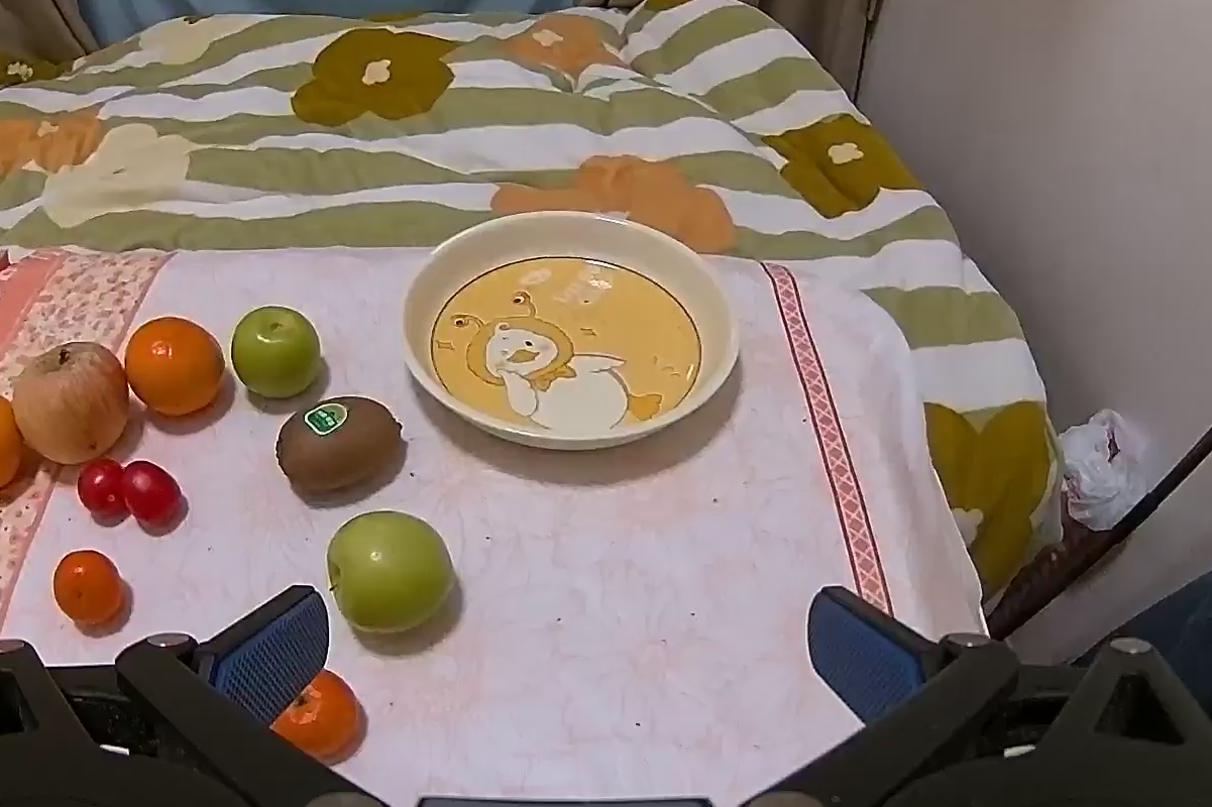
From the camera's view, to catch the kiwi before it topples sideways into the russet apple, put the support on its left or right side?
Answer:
left
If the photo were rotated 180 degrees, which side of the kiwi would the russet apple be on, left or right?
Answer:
right
